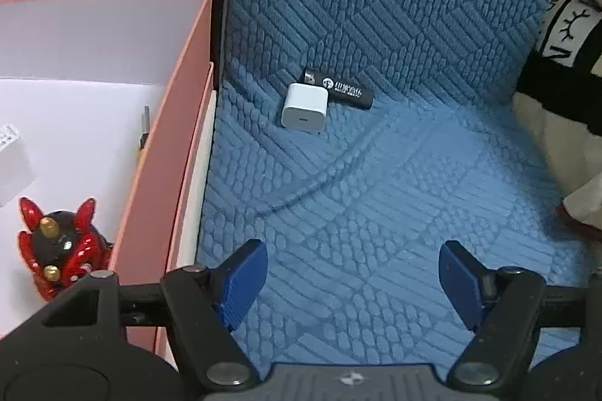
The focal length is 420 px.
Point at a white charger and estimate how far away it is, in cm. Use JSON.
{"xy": [306, 101], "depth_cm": 43.2}
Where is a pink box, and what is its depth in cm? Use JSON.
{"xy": [63, 63], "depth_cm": 38.8}
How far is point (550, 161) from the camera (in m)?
0.47
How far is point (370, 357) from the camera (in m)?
0.28
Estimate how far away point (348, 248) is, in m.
0.34
